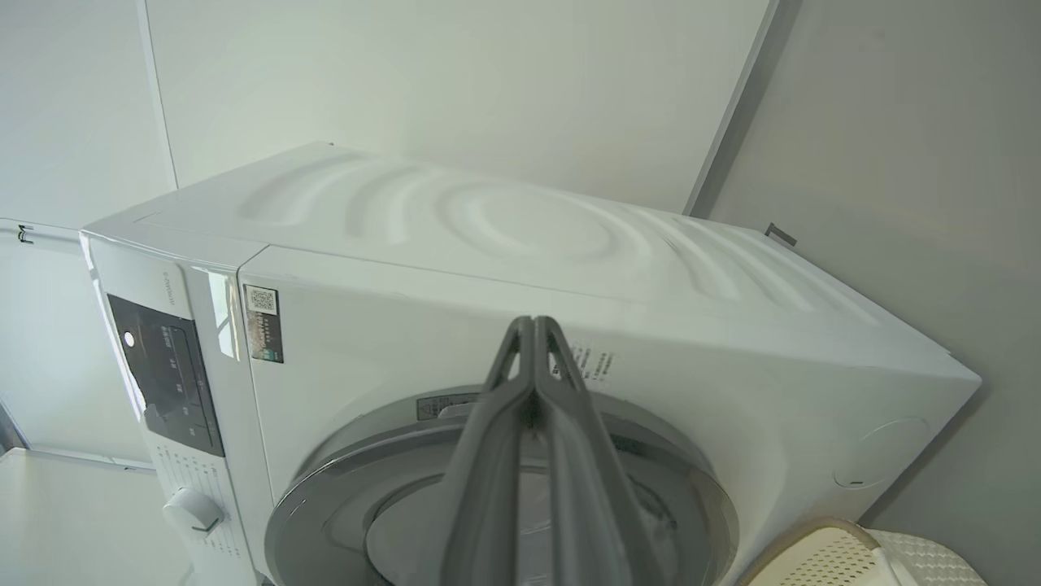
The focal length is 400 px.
How wide is the knob seen at x=190, y=513 where the fingers would close on it?
1: 5 cm 2: 10 cm
1
Find the depth of the knob seen at x=190, y=513.
1: 80 cm 2: 19 cm 3: 39 cm 4: 9 cm
3
